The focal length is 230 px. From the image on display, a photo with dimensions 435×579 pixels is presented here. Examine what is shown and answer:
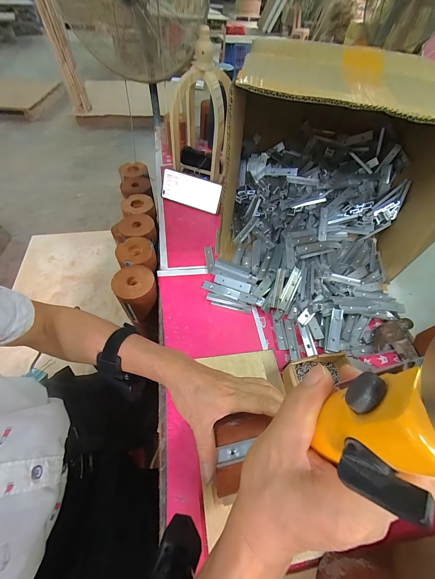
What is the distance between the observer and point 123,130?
2242 mm

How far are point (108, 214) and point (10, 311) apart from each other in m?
1.69

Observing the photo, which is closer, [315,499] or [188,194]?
[315,499]

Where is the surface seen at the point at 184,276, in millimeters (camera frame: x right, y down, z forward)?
(-69, -28, 498)

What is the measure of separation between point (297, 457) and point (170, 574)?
157 millimetres

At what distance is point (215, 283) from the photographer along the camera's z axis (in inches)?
18.99

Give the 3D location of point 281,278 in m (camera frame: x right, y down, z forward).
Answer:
(0.131, -0.023, 0.479)

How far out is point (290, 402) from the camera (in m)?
0.14

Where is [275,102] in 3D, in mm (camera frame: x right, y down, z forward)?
(125, -404, 507)

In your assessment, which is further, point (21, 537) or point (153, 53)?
point (153, 53)

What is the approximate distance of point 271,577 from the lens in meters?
0.14

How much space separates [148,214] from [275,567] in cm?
57.4

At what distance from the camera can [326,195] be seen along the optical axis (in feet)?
1.91

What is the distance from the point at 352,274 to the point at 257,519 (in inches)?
18.47

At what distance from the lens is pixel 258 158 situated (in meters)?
0.63

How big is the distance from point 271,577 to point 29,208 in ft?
7.13

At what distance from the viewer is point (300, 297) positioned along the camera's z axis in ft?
1.55

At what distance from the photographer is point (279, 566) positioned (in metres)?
0.14

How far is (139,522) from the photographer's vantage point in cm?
39.5

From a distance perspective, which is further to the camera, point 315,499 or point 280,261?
point 280,261

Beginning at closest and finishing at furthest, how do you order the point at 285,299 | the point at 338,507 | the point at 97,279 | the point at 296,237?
the point at 338,507 < the point at 285,299 < the point at 296,237 < the point at 97,279

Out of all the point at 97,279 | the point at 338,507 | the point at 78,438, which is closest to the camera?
the point at 338,507

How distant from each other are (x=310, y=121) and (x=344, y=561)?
77.1 cm
